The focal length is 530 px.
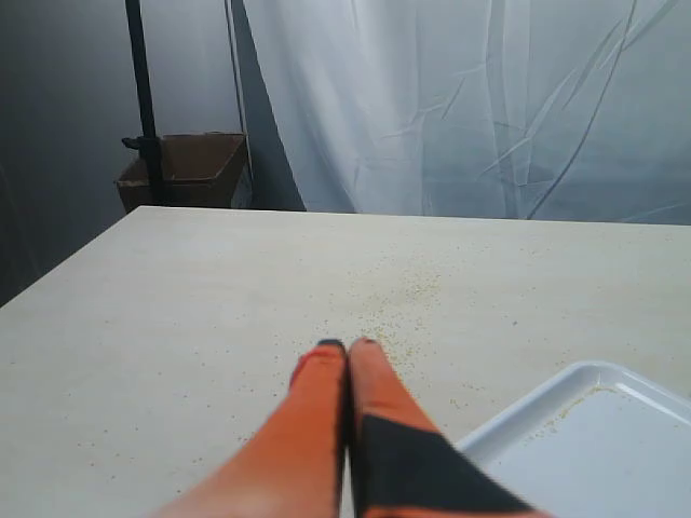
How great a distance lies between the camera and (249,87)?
3.185ft

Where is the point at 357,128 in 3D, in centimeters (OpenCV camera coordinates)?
(2.1, -16.1, 80.7)

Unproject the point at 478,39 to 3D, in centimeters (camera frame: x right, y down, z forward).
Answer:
(18.2, -26.4, 72.2)

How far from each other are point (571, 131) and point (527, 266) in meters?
0.285

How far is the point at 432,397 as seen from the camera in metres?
0.393

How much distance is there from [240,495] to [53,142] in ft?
3.922

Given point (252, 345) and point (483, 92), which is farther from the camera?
point (483, 92)

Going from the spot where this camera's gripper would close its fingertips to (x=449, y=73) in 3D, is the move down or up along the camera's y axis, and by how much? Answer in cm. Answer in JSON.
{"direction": "up", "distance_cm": 25.8}

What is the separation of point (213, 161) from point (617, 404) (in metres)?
0.712

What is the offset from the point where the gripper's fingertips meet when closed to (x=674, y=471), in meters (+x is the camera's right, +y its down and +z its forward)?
(0.200, 0.112, 0.207)

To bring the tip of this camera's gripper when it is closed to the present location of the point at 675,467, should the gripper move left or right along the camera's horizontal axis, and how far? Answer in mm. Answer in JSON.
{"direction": "right", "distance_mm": 202}

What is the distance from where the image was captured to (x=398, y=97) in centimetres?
77.5

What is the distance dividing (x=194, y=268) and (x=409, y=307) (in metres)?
0.243

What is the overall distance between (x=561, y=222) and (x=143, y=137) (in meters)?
0.592

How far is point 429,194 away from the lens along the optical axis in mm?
831

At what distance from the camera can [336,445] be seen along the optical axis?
0.079 meters

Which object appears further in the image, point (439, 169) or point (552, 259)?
point (439, 169)

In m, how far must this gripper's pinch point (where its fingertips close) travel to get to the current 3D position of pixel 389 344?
0.339

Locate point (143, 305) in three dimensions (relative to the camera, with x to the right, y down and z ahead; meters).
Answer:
(-0.195, 0.069, 0.519)

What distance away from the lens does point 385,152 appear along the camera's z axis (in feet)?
2.673

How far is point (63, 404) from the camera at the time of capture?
402 millimetres

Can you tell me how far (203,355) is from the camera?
44.6 centimetres

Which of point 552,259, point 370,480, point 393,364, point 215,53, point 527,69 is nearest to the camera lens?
point 370,480

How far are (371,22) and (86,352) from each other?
54.6 centimetres

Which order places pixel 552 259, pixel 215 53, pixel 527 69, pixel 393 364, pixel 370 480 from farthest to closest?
pixel 215 53 > pixel 527 69 > pixel 552 259 > pixel 393 364 > pixel 370 480

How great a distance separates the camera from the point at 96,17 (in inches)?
37.69

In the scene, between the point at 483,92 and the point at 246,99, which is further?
the point at 246,99
